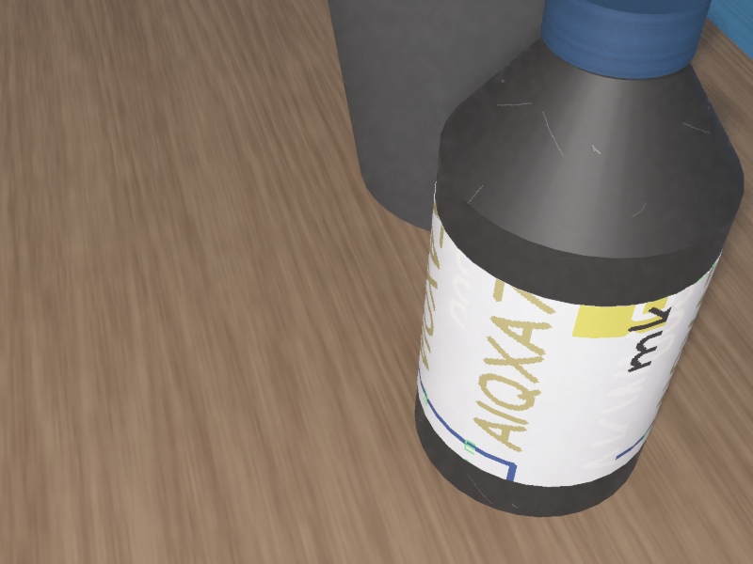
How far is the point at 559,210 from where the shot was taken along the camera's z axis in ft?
0.583

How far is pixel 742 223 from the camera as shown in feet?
1.089

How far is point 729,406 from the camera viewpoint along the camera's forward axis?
0.273 m

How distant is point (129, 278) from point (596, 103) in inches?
7.16

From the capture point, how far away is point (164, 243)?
316 mm

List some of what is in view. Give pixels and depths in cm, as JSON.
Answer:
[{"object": "bottle", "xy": [570, 255], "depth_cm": 17.9}]

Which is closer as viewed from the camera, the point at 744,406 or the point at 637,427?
the point at 637,427

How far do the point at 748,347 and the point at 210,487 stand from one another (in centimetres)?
17.0

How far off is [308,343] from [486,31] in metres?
0.107

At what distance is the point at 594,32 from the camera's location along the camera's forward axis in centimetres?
16.6

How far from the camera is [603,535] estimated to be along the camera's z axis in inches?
9.52

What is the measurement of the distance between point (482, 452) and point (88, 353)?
0.126 m

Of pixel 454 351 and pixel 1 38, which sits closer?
pixel 454 351

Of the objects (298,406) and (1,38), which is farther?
(1,38)

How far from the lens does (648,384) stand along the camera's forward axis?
21.4 cm

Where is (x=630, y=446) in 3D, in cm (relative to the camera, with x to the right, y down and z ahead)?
(6.4, 4.2, 23.4)

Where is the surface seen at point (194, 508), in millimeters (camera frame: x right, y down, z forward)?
(-48, 60, 244)

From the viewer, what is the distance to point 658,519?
24.5cm
